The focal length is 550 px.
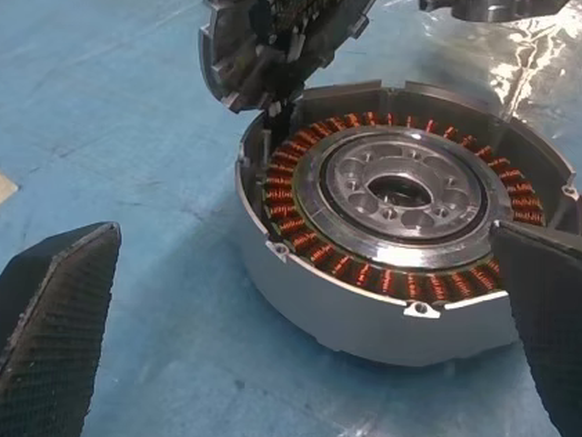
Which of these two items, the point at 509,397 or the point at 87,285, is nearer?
the point at 87,285

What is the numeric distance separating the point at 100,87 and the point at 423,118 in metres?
0.14

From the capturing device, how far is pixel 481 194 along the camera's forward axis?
158mm

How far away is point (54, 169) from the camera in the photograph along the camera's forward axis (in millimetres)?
195

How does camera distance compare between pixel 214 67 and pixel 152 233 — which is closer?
pixel 214 67

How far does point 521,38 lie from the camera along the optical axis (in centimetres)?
29.1

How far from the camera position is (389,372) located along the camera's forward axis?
148 mm

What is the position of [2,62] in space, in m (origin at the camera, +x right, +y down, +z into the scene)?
(-0.138, -0.074, 0.246)

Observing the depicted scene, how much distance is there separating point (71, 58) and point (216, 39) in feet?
0.54

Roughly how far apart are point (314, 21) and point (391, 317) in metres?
0.09

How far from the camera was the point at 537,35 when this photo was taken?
0.962 feet

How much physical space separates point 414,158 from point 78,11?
0.721 feet

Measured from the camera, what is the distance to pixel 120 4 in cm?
29.9

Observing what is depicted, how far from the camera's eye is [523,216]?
0.15m

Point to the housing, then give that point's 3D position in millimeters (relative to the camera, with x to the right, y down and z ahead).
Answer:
(411, 220), at (32, 0, 151)

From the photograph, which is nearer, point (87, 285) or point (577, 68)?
point (87, 285)

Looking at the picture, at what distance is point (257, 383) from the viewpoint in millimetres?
142

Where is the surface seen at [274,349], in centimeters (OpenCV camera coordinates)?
(-0.5, 3.5, 15.0)
